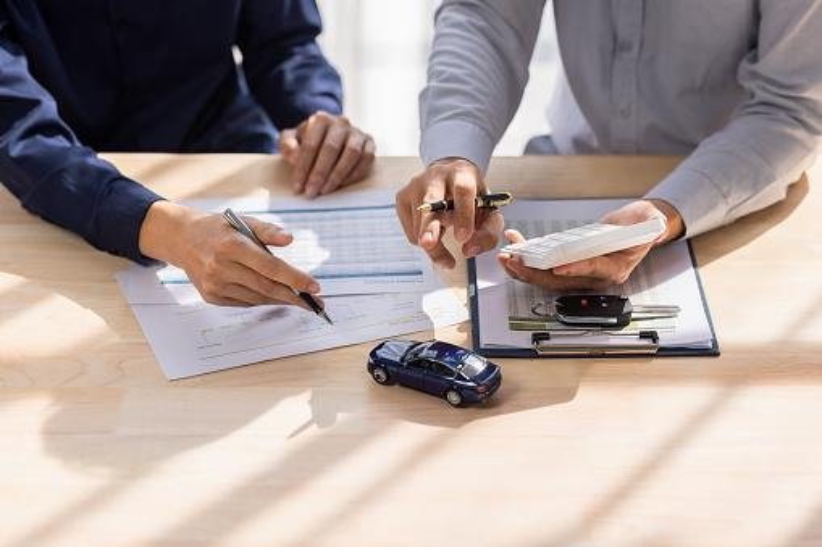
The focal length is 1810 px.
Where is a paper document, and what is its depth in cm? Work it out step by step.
Position in the image: (323, 250)
Edges: (142, 325), (427, 260)
Apparent size = √((427 − 142)² + (325 − 260)²) = 292 px
True size ≈ 27.8 cm
Distance from the camera = focal length × true size / apparent size = 1810 × 27.8 / 292 = 172.3 cm
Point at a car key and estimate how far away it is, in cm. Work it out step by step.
Position in the image: (606, 310)
Edges: (554, 310), (679, 312)
Apparent size = √((679 − 554)² + (312 − 310)²) = 125 px
True size ≈ 11.5 cm
Distance from the camera = focal length × true size / apparent size = 1810 × 11.5 / 125 = 166.5 cm
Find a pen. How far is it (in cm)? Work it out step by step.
Position in the image: (262, 246)
Edges: (225, 210), (331, 323)
Apparent size = √((331 − 225)² + (323 − 210)²) = 155 px
True size ≈ 14.7 cm
Distance from the camera = focal length × true size / apparent size = 1810 × 14.7 / 155 = 171.7 cm
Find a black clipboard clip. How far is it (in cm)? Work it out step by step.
Position in the image: (593, 342)
Edges: (532, 344), (658, 342)
Apparent size = √((658 − 532)² + (344 − 342)²) = 126 px
True size ≈ 11.4 cm
Distance from the camera = focal length × true size / apparent size = 1810 × 11.4 / 126 = 163.8 cm
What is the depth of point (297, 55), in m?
2.169
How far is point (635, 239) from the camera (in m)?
1.674
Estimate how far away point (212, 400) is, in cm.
157.7
